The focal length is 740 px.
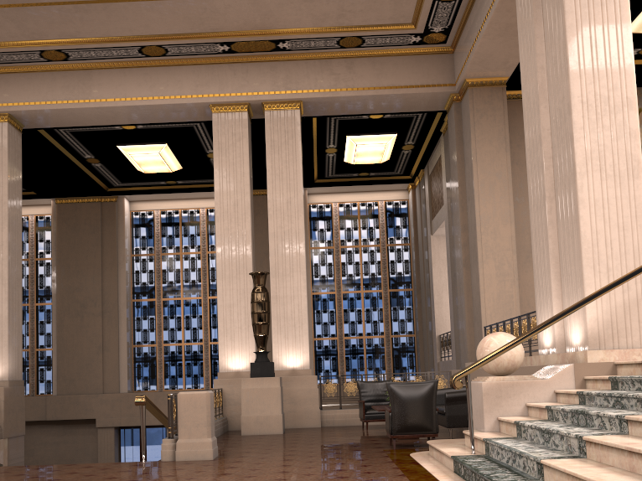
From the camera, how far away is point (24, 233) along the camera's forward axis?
71.8 feet

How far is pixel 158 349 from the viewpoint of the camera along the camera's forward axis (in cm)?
2122

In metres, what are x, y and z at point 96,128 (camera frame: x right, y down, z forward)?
(-4.89, -2.42, 16.31)

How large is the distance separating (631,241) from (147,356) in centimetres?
1612

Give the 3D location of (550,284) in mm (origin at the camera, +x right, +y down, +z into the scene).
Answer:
(2719, 528, 8817)

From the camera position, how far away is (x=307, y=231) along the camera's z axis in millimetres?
21292

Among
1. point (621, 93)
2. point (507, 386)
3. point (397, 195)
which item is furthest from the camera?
point (397, 195)

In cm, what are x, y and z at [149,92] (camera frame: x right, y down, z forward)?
(-336, -287, 1472)

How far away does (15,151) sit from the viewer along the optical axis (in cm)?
1507

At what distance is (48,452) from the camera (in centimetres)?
2035

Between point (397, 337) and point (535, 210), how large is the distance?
12380 millimetres

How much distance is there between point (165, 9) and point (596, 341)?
923 cm

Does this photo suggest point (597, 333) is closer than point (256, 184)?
Yes

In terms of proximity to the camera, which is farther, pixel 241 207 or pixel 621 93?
pixel 241 207

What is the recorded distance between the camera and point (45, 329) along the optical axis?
21342 millimetres

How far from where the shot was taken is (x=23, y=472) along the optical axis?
25.8 ft

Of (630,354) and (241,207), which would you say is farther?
(241,207)

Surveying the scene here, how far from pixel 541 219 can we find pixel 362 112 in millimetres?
7187

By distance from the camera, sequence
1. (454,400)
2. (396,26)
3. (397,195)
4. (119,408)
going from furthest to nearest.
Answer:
(397,195)
(119,408)
(396,26)
(454,400)

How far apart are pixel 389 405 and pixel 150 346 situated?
37.3 ft

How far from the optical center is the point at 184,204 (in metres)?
22.0

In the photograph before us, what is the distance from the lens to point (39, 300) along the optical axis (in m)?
21.5

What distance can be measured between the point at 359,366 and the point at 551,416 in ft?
48.1
